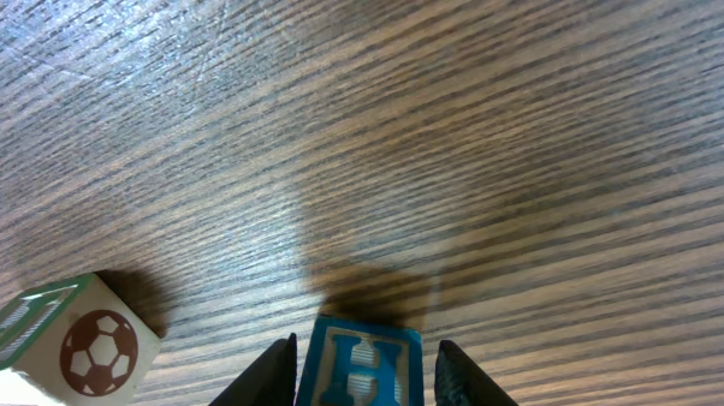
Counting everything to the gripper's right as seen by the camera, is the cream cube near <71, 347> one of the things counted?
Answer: No.
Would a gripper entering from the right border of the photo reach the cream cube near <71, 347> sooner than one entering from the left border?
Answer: No.
